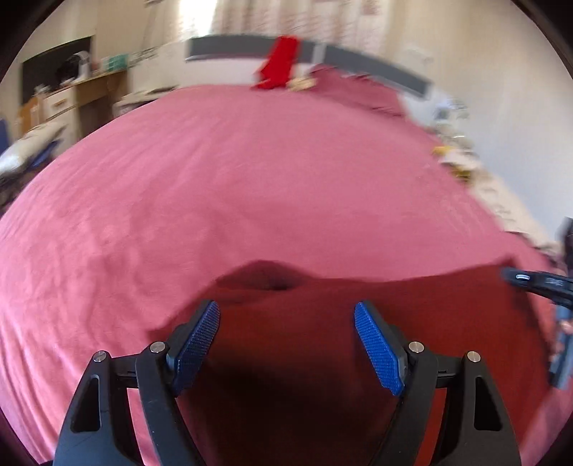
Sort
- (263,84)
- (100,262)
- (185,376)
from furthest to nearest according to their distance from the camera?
(263,84) → (100,262) → (185,376)

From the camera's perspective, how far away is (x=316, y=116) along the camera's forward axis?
0.667 metres

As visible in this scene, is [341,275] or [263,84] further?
[263,84]

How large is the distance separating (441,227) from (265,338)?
0.327m

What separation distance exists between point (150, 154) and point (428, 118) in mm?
1982

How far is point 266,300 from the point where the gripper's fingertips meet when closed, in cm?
1.7

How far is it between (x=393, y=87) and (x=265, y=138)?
1569 mm

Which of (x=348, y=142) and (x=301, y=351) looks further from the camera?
(x=348, y=142)

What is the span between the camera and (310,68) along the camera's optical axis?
4.049 ft

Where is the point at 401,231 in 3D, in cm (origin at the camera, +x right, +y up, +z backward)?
(15.3, 1.6, -26.4)

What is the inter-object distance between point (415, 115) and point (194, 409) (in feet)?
6.682

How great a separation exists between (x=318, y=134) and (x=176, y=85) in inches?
63.75

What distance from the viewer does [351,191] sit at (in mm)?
312

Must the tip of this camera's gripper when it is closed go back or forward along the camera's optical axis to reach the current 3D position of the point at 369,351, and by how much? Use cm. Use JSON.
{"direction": "back", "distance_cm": 4.3}

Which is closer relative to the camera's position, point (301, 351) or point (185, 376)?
point (185, 376)

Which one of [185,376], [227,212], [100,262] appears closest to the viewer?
[185,376]

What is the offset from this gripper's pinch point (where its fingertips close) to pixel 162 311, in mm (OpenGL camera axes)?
(-92, -16, -12)

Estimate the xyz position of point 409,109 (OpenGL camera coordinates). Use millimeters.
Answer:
(1001, 1076, -1337)

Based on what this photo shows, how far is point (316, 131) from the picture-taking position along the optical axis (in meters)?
0.519

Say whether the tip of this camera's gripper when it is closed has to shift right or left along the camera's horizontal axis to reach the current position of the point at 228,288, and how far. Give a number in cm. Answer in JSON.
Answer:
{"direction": "left", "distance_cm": 4.2}

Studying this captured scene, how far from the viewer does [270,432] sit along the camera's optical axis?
9.5 cm

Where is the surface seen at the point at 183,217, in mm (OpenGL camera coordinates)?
(-109, 28, -217)

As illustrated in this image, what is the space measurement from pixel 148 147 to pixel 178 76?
158.5 cm

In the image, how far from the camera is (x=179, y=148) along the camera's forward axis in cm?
34.1

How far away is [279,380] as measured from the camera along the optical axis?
111mm

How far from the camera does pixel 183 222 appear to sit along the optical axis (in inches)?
8.32

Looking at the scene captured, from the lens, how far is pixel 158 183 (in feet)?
0.840
